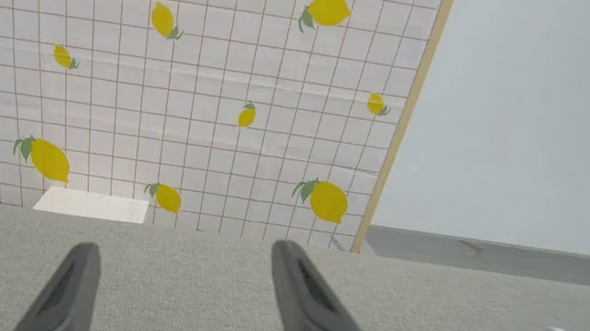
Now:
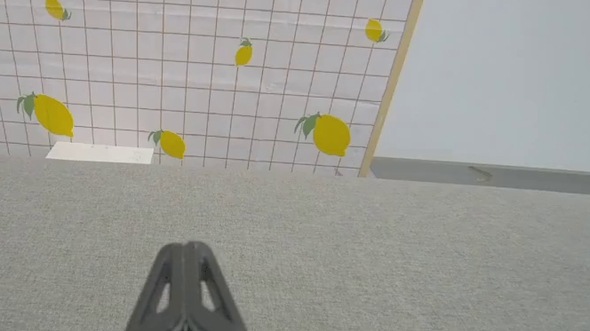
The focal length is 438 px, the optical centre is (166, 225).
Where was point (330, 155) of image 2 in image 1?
[327, 221]
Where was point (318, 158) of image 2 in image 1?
[314, 223]
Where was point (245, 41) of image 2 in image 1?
[249, 104]
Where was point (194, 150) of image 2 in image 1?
[190, 205]
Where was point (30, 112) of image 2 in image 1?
[27, 155]
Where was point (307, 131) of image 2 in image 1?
[305, 196]
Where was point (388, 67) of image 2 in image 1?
[388, 140]
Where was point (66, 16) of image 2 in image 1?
[73, 65]
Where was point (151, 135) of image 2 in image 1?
[148, 187]
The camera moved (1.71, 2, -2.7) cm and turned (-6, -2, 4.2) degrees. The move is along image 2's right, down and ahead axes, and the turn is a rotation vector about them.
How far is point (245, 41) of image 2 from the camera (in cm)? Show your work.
Same point in image 1: (249, 104)
Lens distortion: small
Without the rotation = (249, 104) rotated by (6, 2, -4.2) degrees = (257, 45)
Shift in x = 257 − 245 = 12 px
Pixels from centre = 257 − 166 = 91 px
Depth = (focal length × move right − pixels from centre × move ahead) / shift = (438 × 1.71 − 91 × (-2.7)) / 12 = (748.98 − (-245.7)) / 12 = 994.68 / 12 = 82.9 cm
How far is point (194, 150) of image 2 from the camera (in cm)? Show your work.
Same point in image 1: (190, 205)
Lens distortion: small
Without the rotation = (190, 205) rotated by (6, 2, -4.2) degrees = (202, 156)
Shift in x = 202 − 194 = 8 px, too small to triangulate
Depth by eye ≈ 97.7 cm
